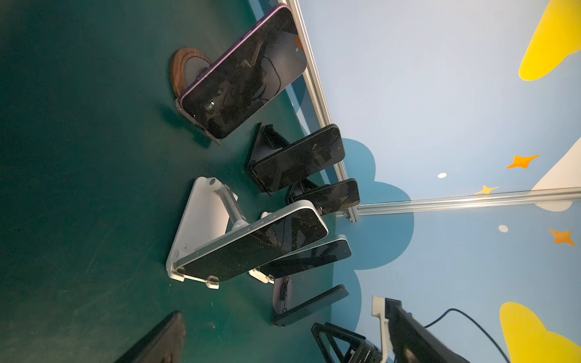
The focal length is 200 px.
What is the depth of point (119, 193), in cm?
17.2
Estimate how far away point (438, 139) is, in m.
0.575
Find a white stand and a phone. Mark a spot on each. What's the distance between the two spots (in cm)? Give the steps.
White stand: at (212, 207), depth ≈ 25.2 cm
Phone: at (263, 62), depth ≈ 20.9 cm
Difference across the image ≈ 15.8 cm
Depth difference = 25.2 − 20.9 = 4.3 cm
Total distance = √(difference across the image² + depth difference²) = √(15.8² + 4.3²) = 16.4 cm
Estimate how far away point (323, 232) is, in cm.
20.3
